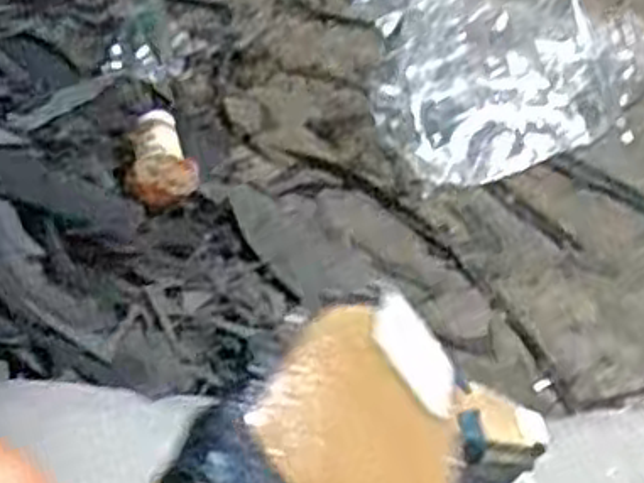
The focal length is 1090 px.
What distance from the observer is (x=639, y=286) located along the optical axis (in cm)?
114.7

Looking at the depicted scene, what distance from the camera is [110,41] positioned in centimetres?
133.2

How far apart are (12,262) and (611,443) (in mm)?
555

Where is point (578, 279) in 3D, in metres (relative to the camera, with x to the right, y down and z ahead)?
(0.267, 0.040, 1.131)

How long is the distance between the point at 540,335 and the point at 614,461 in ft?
0.50

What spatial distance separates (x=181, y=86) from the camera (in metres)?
1.29

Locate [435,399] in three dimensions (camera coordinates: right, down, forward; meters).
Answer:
(0.033, 0.047, 0.319)

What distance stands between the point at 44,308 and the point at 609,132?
0.76m

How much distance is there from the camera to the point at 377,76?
134.3 centimetres

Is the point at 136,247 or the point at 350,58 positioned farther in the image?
the point at 350,58

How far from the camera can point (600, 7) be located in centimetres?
148.5

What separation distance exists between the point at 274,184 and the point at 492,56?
342 mm

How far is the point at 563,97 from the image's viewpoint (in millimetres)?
1352

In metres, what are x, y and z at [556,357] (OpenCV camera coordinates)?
(0.228, 0.112, 1.053)

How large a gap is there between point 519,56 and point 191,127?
0.43 m

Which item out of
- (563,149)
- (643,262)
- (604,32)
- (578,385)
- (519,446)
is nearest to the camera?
(519,446)

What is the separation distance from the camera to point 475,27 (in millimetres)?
1334

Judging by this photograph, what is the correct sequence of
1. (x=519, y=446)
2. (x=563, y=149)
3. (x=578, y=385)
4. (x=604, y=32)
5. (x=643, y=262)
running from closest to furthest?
(x=519, y=446), (x=578, y=385), (x=643, y=262), (x=563, y=149), (x=604, y=32)

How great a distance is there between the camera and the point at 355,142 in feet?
4.14

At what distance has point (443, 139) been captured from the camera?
126.0cm

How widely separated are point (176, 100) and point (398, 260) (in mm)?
341

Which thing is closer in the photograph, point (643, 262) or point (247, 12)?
point (643, 262)

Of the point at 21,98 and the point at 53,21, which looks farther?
the point at 53,21
